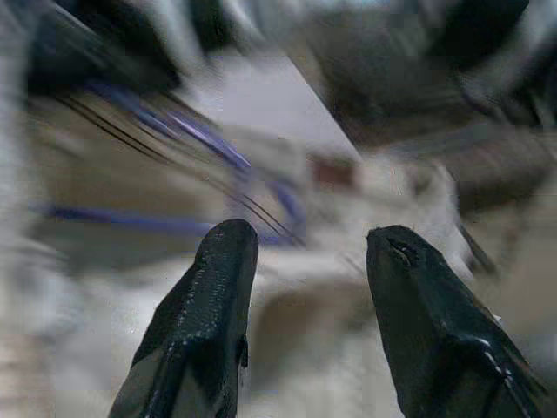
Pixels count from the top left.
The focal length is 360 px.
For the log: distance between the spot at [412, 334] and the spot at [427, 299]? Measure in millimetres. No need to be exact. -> roughly 9 mm
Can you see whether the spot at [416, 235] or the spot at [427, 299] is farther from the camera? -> The spot at [416, 235], it's more distant.
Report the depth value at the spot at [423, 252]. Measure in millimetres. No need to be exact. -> Close to 79 mm.
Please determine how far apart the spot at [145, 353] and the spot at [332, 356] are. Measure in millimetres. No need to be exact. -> 164 mm
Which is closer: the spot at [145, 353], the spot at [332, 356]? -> The spot at [145, 353].
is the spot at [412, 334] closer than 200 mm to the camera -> yes
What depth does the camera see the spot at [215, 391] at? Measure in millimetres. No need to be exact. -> Roughly 63 mm from the viewpoint.
